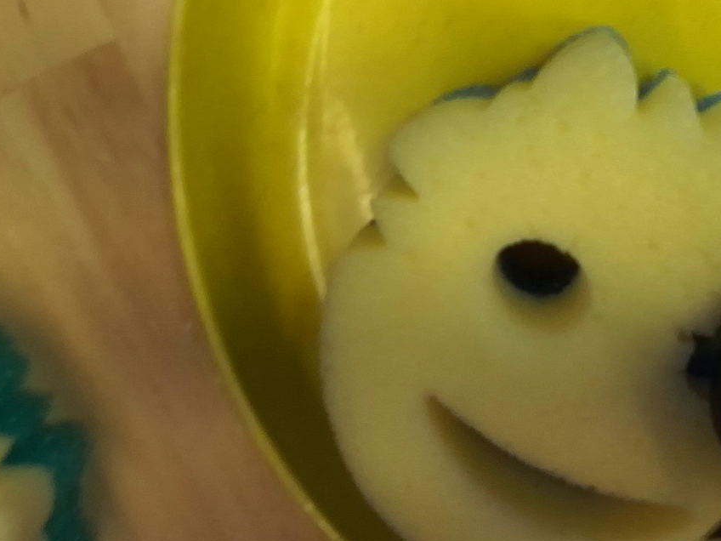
In this image, the depth of pixel column 593, row 458 is roughly 164 millimetres.
Pixel column 65, row 509 is more remote from the camera than pixel column 570, row 370 by 59 millimetres.
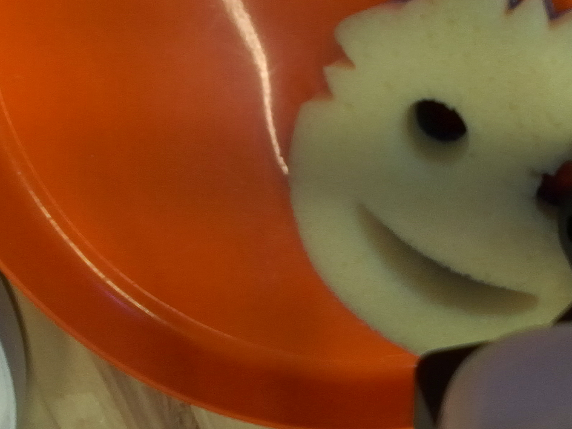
In this image, the depth of the sponge at pixel column 501, row 75 is roughly 144 millimetres.
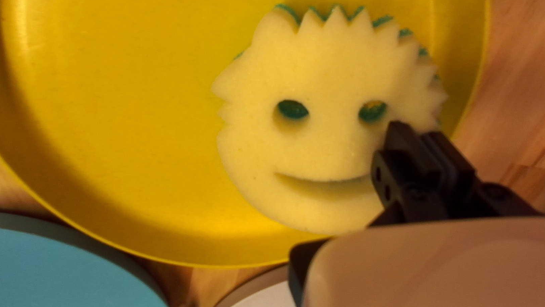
In this image, the depth of the smiley sponge at pixel column 302, row 146 is roughly 154 millimetres.
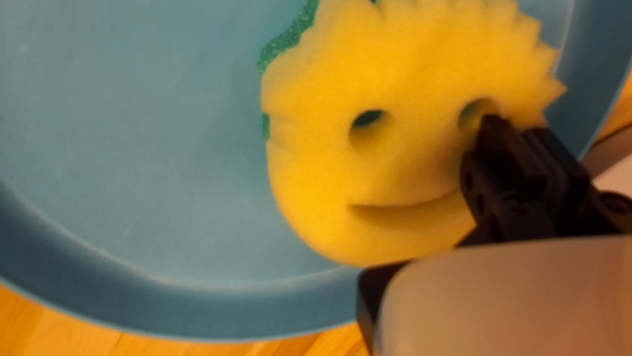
In this image, the depth of the sponge at pixel column 416, row 159 is roughly 149 millimetres.
